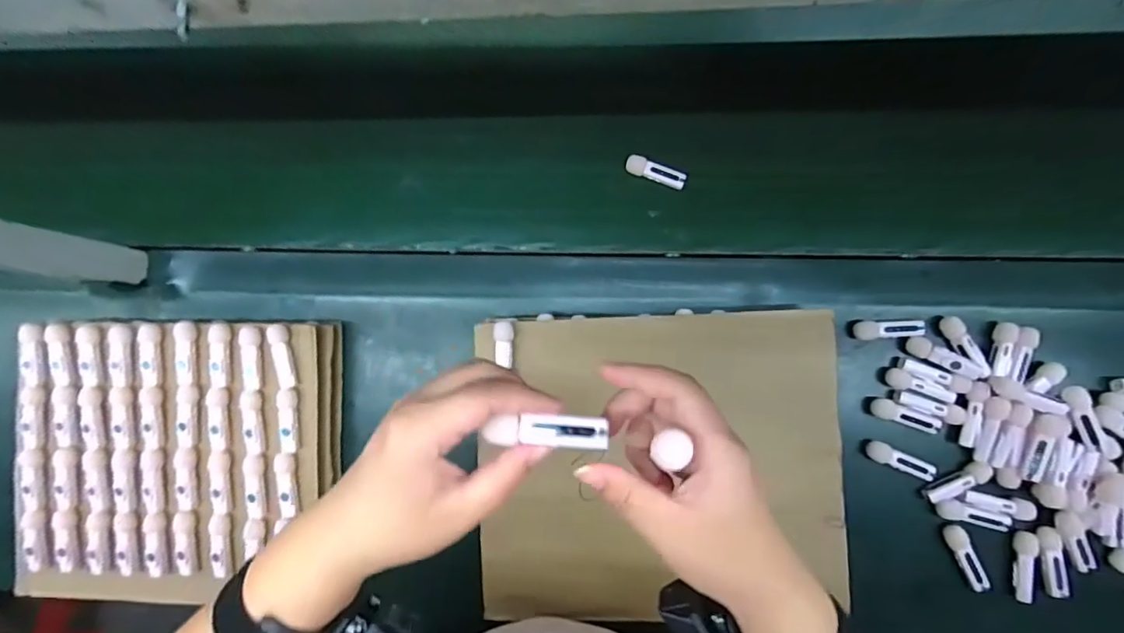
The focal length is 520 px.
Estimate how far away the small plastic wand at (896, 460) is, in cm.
52.7
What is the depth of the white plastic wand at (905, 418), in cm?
52.9
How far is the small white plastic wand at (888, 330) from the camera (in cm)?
53.6
